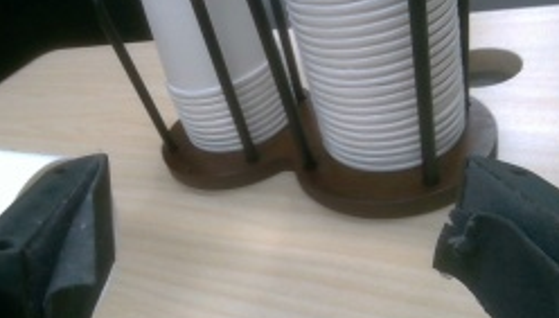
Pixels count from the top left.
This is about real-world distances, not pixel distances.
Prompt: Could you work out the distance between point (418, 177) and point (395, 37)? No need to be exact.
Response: 3 in

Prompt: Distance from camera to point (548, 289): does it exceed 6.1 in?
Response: no

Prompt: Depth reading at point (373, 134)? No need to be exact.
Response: 9 in

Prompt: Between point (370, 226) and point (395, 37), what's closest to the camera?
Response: point (395, 37)

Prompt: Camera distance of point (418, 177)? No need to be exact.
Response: 9 in

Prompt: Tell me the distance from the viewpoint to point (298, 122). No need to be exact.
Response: 10 in

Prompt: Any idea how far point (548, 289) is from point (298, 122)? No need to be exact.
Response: 7 in

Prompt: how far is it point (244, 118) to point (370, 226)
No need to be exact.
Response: 3 in

